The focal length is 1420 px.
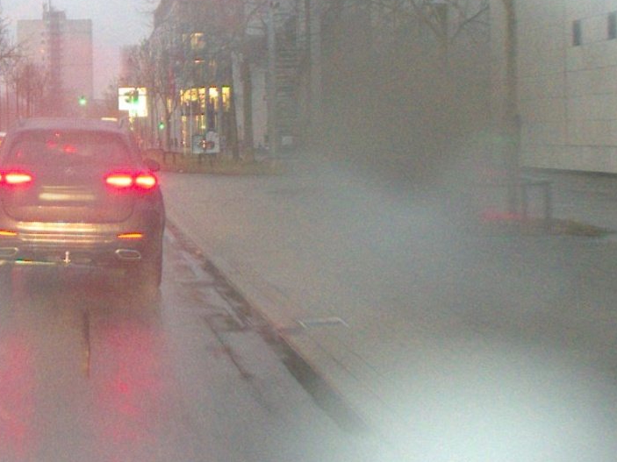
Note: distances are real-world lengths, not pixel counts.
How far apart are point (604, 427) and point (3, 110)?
7028mm

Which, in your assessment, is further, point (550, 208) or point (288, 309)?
point (550, 208)

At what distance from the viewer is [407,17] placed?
50604 mm

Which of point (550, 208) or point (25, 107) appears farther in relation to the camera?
point (550, 208)

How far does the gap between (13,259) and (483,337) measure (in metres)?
4.56

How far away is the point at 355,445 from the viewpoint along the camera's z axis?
7313mm

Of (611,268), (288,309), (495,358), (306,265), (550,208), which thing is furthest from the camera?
(550,208)

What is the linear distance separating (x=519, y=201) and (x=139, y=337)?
8.41 m

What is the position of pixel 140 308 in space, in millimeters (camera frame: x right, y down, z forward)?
(-1501, 668, 12711)

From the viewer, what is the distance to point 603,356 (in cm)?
932

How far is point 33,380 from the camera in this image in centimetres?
1264

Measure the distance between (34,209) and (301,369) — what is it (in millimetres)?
4421

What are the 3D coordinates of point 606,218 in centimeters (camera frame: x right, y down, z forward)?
(408, -19, 2037)

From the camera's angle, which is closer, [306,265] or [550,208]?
[306,265]

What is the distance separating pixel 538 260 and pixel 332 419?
752cm

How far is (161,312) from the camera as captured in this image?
42.2 feet

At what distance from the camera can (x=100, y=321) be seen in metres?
12.7

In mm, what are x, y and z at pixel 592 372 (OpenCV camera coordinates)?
(1656, 785, 8770)

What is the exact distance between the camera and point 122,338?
12.7 meters

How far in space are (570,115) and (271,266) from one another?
2291 centimetres

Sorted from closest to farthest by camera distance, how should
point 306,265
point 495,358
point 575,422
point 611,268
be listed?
point 575,422, point 495,358, point 611,268, point 306,265

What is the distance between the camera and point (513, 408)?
785 cm

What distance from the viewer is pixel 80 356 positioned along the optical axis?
500 inches
